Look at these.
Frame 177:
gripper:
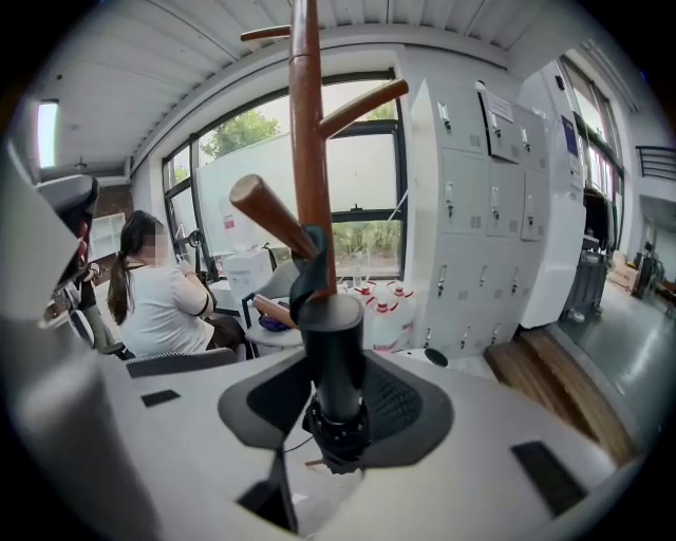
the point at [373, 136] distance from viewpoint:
1.2 m
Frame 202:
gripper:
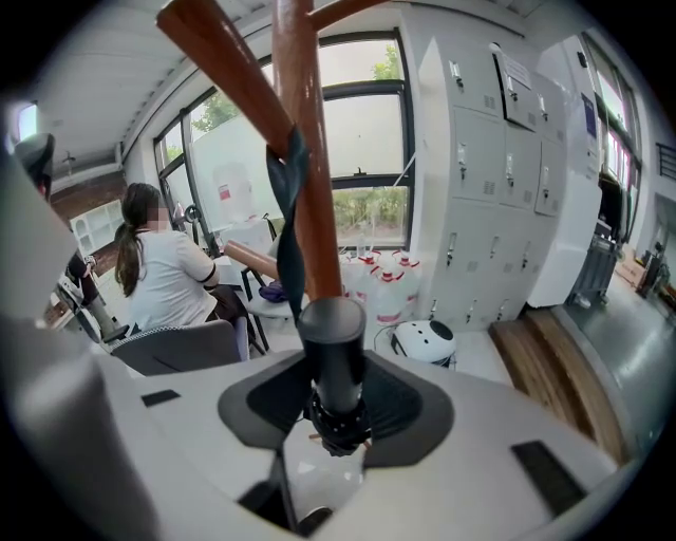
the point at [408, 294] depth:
1.1 m
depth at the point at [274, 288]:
0.9 m
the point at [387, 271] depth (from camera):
1.0 m
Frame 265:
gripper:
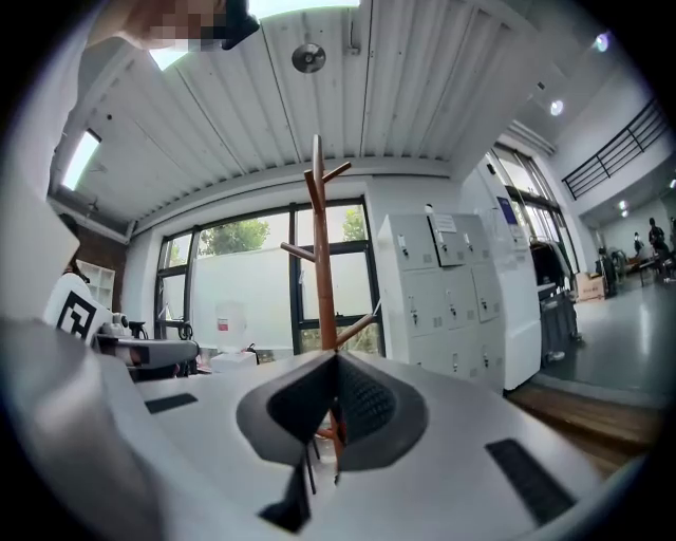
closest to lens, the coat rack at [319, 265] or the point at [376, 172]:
the coat rack at [319, 265]
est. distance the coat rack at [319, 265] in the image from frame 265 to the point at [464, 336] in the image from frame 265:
1.2 m
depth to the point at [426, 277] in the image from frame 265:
1.0 m
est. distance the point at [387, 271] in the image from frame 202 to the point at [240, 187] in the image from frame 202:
1.2 m
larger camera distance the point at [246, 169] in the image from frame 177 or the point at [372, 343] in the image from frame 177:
the point at [246, 169] in the image from frame 177
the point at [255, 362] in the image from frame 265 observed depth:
1.3 m
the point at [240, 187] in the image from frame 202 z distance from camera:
1.0 m
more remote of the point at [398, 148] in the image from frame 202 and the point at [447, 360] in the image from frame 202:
the point at [398, 148] in the image from frame 202
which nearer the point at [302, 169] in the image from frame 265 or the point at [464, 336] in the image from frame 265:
the point at [464, 336] in the image from frame 265
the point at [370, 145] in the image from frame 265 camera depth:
1.6 m
